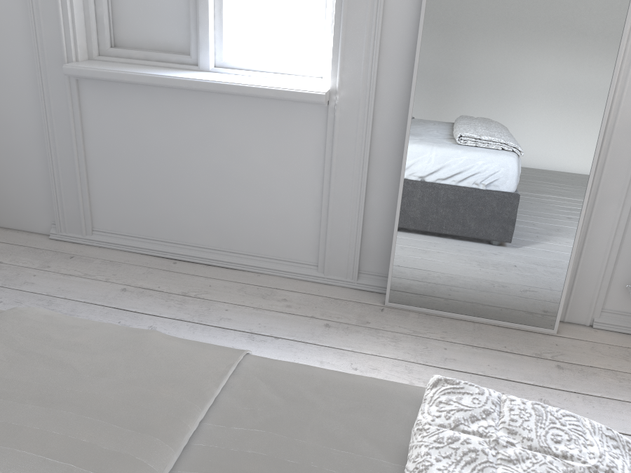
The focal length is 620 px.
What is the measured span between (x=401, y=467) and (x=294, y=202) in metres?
1.69

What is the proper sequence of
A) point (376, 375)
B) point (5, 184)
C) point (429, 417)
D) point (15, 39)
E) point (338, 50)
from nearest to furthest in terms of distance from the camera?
point (429, 417)
point (376, 375)
point (338, 50)
point (15, 39)
point (5, 184)

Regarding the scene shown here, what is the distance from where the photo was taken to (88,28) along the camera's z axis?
2.57 meters

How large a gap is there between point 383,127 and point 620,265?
3.43 ft

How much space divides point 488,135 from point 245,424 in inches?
60.1

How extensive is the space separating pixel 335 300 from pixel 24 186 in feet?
5.07

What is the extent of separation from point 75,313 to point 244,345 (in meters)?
0.67

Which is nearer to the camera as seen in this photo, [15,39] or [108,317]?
[108,317]

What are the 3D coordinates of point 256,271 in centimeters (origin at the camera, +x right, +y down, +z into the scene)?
(-26, 15, 272)

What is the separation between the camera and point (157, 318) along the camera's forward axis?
2.34 metres

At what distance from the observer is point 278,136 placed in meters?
2.49

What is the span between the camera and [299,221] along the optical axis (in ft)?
8.57

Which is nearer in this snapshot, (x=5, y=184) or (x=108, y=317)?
(x=108, y=317)

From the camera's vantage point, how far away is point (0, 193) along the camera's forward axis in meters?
2.92

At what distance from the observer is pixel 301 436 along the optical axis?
1.04 metres

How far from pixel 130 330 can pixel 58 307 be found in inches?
47.8

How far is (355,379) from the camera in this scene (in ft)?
4.00

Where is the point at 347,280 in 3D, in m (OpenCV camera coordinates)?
(0.14, 0.19, 2.64)

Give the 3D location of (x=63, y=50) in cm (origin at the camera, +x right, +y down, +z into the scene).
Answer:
(-102, -76, 253)

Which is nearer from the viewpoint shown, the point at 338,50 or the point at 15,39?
the point at 338,50

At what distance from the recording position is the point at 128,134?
2641mm

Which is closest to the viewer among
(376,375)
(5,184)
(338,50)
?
(376,375)

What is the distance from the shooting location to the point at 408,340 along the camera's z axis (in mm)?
2300
